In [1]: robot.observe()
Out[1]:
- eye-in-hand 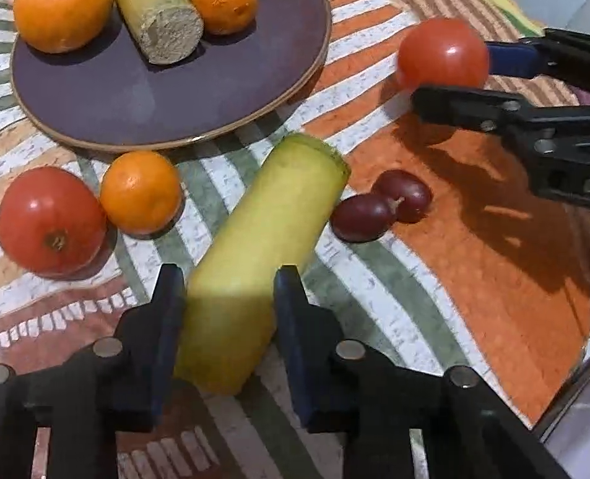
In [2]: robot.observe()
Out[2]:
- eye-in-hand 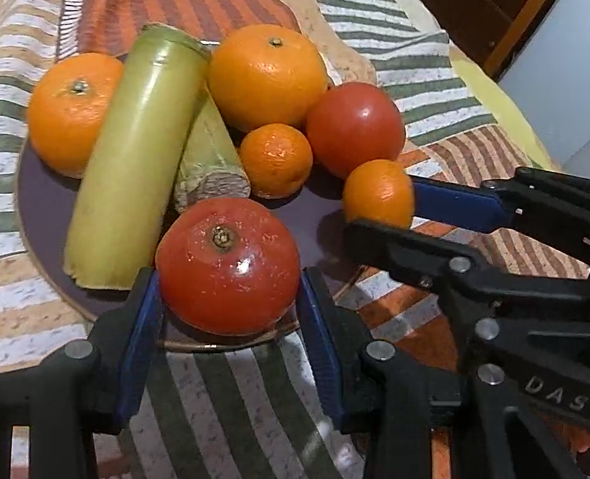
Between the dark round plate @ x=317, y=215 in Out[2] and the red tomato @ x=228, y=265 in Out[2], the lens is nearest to the red tomato.
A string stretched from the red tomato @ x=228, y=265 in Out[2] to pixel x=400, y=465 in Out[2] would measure 0.071 metres.
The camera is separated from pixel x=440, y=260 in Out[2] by 0.121 metres.
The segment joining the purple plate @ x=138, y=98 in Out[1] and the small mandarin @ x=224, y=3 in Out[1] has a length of 0.068 metres.
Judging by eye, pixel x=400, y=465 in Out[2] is 0.055 metres from the camera.
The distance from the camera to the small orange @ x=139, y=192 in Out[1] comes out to 0.134 metres.
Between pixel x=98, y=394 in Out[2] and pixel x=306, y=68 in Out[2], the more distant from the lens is pixel x=306, y=68 in Out[2].
